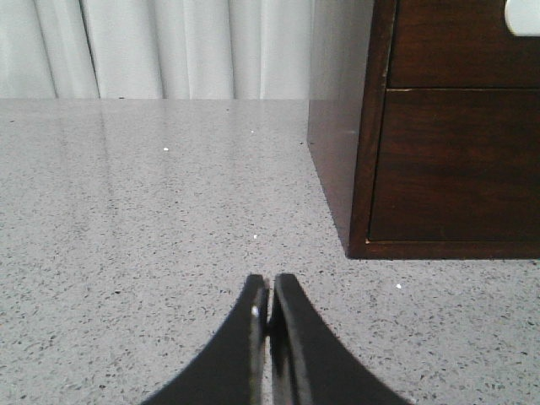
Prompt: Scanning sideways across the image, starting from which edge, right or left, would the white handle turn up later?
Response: left

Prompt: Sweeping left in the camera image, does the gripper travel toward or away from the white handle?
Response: away from

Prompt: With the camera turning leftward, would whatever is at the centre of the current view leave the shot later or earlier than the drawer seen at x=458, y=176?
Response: later

